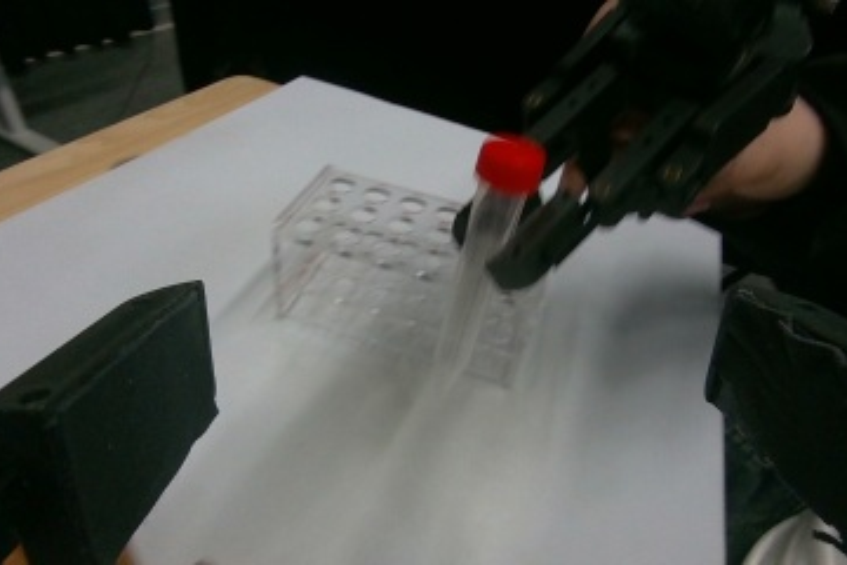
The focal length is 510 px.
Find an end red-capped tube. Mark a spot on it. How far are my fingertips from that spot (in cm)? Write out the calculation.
Where the fingertips would meet: pixel (455, 317), depth ~ 11.4 cm
End red-capped tube: pixel (509, 156), depth ~ 15.8 cm
Forward = object depth - fingertip depth = 15.8 - 11.4 = 4.4 cm
Right of the fingertips ~ 2.1 cm
Down from the fingertips ~ -4.7 cm
Straight-line distance = sqrt(forward**2 + right**2 + down**2) = sqrt(4.4**2 + 2.1**2 + (-4.7)**2) = 6.8 cm
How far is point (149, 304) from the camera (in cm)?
7.6
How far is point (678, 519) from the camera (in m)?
0.260
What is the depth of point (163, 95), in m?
1.932
